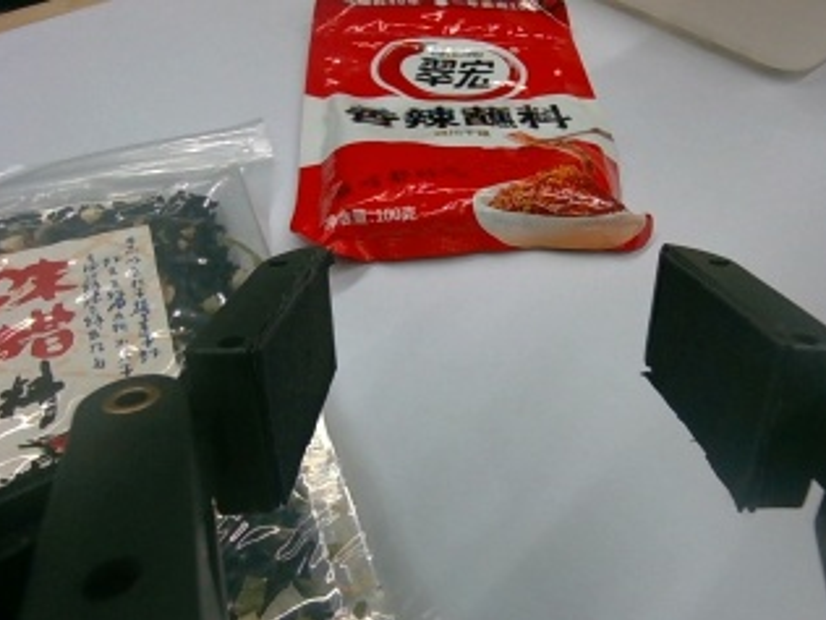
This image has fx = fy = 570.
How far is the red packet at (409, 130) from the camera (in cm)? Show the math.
True size: about 15.3 cm
Edge pixels: (301, 130), (607, 130)
Size in the image = 607 - 301 = 306 px
Depth = focal length * true size / size in the image = 570 * 15.3 / 306 = 28.5 cm
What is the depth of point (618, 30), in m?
0.366
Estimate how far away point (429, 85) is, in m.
0.308
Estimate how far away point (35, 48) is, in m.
0.325
